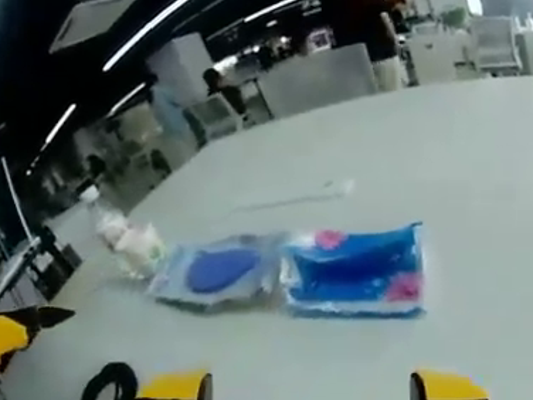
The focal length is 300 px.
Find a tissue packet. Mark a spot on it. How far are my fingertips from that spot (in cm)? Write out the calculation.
Where the fingertips would meet: at (330, 363), depth ≈ 12.8 cm
Tissue packet: at (339, 274), depth ≈ 28.9 cm
Ahead = object depth - fingertip depth = 28.9 - 12.8 = 16.1 cm
Right of the fingertips ≈ 2.2 cm
Down from the fingertips ≈ -2.3 cm
Distance = √(ahead² + right² + down²) = √(16.1² + 2.2² + (-2.3)²) = 16.4 cm
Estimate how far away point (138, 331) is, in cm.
35.2
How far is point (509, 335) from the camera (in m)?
0.180
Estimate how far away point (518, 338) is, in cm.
17.5
